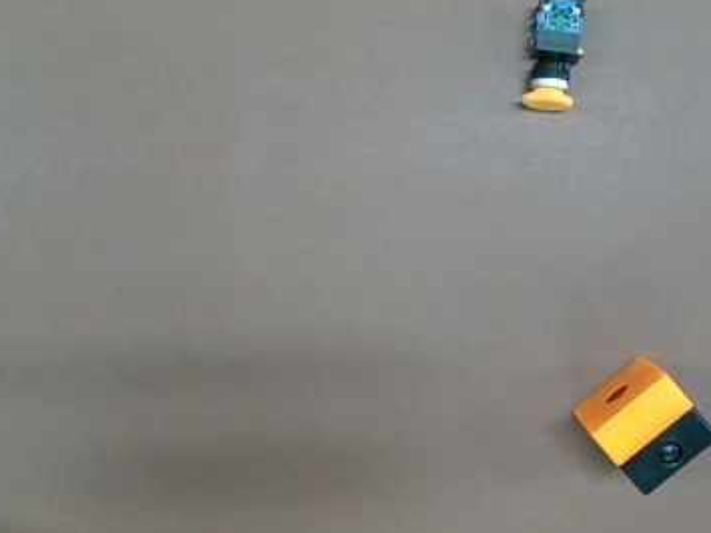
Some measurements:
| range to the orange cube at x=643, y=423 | 55.3 cm |
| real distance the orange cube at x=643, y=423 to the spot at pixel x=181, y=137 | 42.6 cm |
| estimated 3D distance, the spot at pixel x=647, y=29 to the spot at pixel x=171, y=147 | 38.8 cm |
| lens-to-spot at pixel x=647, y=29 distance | 60.5 cm |
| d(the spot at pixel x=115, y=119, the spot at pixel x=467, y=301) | 32.2 cm |
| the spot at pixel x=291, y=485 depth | 65.9 cm |
